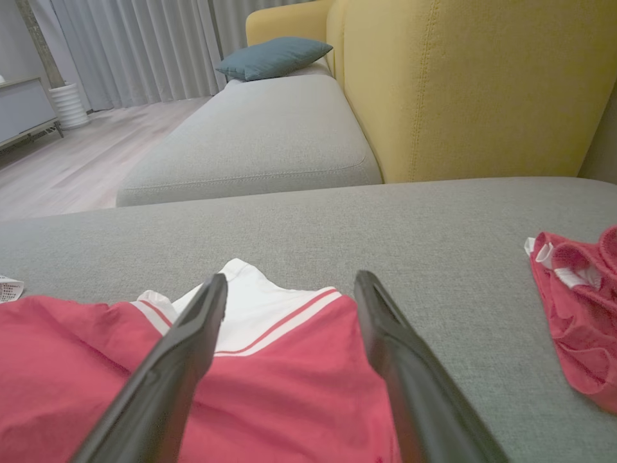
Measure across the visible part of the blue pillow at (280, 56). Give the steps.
Physical span ~ 53.5 cm
Endpoints: (224, 74), (323, 43)
Span in the image = sqrt((323 - 224)**2 + (74 - 43)**2) = 104 px
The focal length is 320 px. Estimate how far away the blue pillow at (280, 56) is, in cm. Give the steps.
Depth = focal length * physical span / span in the image = 320 * 53.5 / 104 = 164.6 cm
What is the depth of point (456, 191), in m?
0.39
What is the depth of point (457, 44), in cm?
42.2
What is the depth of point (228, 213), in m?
0.40
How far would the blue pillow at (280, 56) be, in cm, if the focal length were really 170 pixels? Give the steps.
Depth = focal length * physical span / span in the image = 170 * 53.5 / 104 = 87.5 cm
